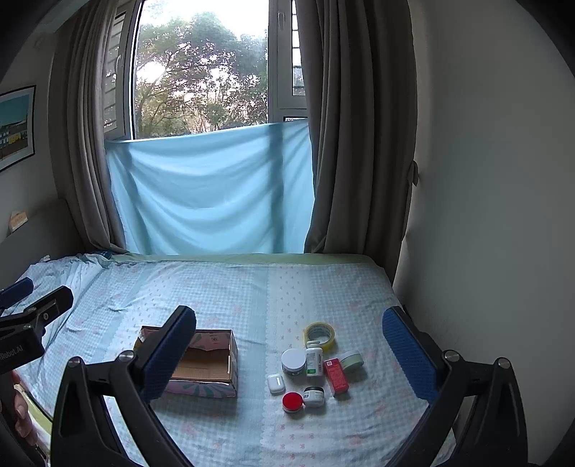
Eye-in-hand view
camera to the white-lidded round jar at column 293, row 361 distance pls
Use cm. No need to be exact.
54 cm from the camera.

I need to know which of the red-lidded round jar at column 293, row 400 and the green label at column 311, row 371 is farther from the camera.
The green label is more distant.

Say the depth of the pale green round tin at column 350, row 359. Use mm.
Close to 523 mm.

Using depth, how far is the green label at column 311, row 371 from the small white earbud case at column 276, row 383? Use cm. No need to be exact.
~10 cm

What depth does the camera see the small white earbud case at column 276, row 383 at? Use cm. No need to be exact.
Somewhere near 52 cm.

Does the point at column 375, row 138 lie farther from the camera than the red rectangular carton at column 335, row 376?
yes

